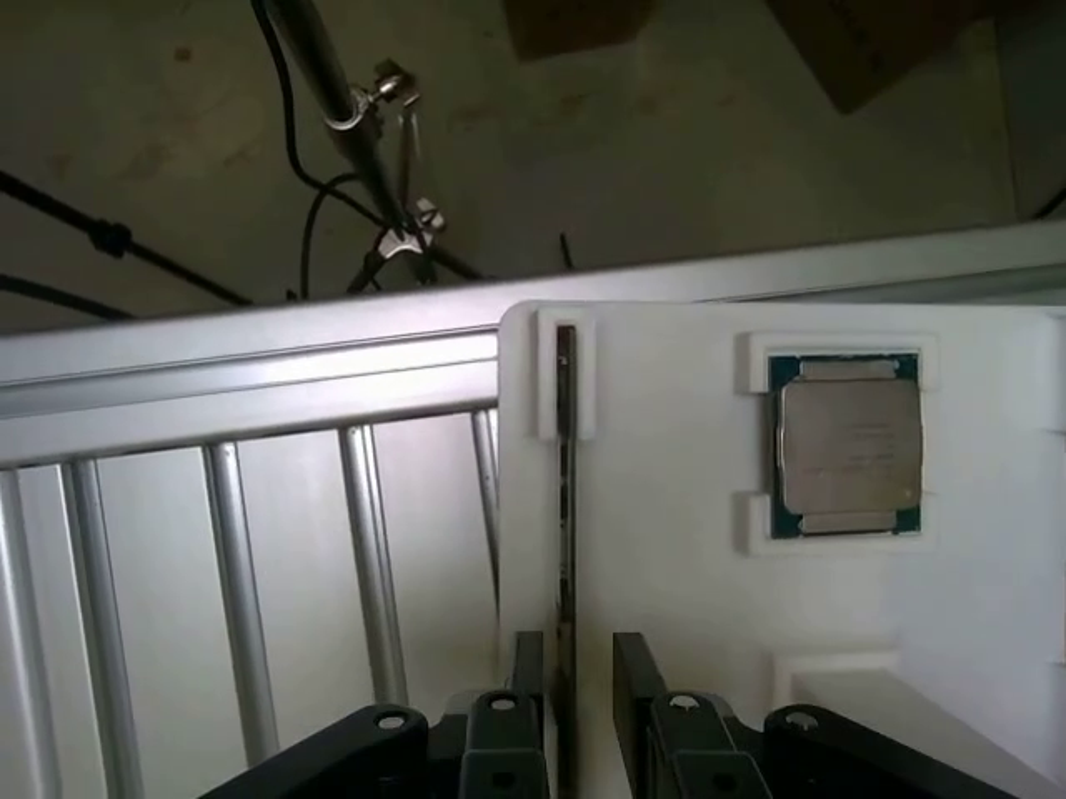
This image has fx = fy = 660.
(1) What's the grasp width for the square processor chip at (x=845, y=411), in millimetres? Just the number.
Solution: 43
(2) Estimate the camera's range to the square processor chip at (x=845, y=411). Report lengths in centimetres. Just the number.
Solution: 18.5
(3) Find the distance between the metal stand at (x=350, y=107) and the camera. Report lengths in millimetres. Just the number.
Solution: 358
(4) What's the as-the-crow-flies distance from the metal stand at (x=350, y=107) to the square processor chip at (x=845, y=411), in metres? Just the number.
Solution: 0.305
